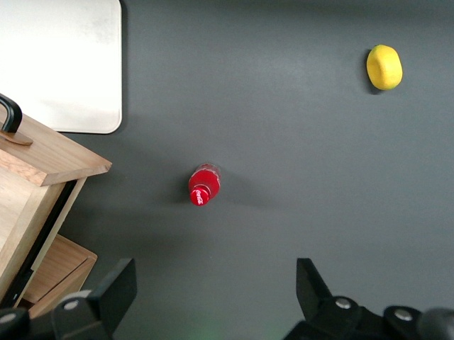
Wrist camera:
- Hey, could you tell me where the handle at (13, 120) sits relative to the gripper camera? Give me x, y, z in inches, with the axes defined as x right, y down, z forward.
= -8.7, -2.0, 10.9
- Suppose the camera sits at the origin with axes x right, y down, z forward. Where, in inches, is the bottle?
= -1.5, 0.6, 17.4
